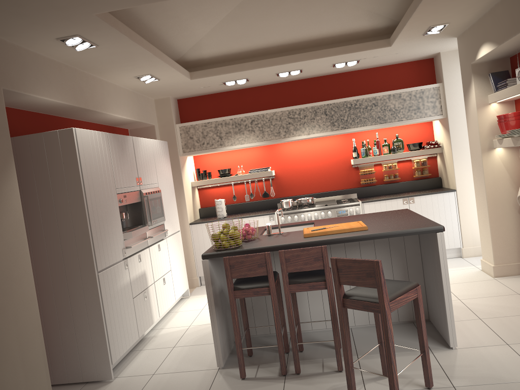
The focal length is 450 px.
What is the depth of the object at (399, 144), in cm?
724.4
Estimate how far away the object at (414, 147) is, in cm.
722.6
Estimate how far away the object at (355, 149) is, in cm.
722.5
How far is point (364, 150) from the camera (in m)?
7.142
